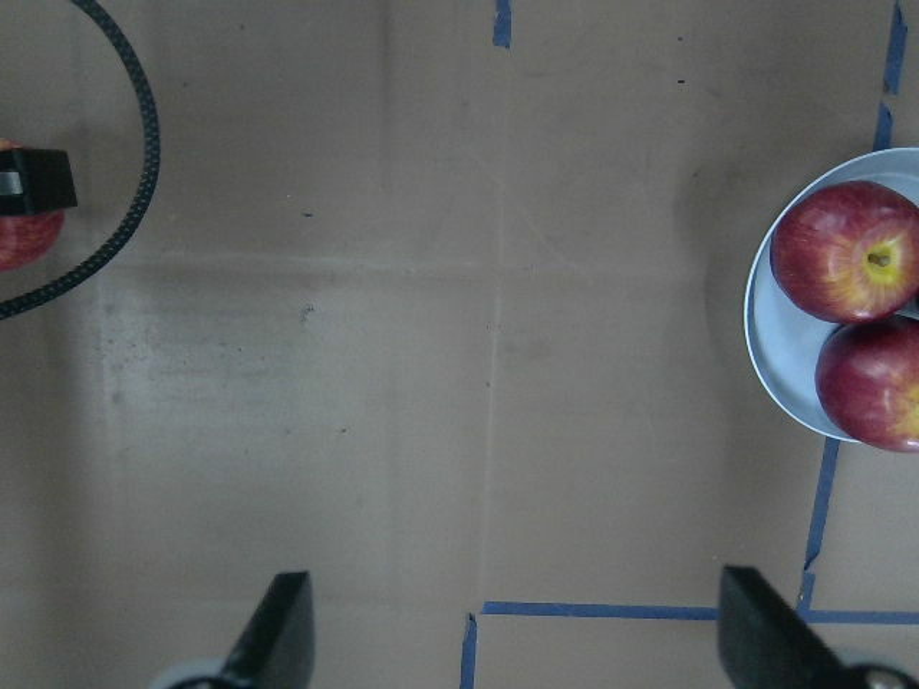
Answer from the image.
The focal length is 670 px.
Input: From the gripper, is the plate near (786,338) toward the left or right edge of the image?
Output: Right.
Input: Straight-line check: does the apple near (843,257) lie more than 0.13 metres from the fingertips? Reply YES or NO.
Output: YES.
